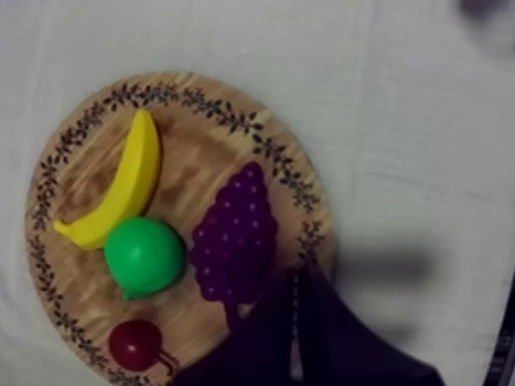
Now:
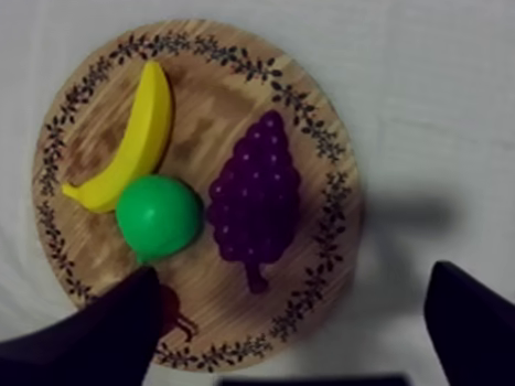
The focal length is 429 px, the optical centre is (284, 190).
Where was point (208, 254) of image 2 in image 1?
[190, 293]
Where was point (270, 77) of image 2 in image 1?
[252, 130]
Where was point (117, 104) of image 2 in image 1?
[109, 148]
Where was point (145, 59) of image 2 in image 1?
[136, 107]
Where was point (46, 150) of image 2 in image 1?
[40, 187]
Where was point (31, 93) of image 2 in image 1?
[27, 131]
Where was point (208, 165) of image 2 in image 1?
[192, 211]
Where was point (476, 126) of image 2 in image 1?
[445, 178]
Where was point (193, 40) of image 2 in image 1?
[182, 92]
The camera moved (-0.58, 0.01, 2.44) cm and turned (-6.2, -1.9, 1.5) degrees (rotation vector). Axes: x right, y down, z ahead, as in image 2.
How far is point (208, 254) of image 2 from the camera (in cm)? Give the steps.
In image 1: (190, 293)
Lens distortion: small
Without the rotation = (190, 293) rotated by (6.2, 1.9, -1.5) degrees = (209, 247)
Disparity in y = 247 − 254 = -7 px, too small to triangulate
Depth ≈ 37.5 cm
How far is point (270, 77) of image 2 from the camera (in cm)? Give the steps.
In image 1: (252, 130)
Lens distortion: small
Without the rotation = (252, 130) rotated by (6.2, 1.9, -1.5) degrees = (264, 83)
Disparity in x = 264 − 270 = -6 px, too small to triangulate
Depth ≈ 33.8 cm
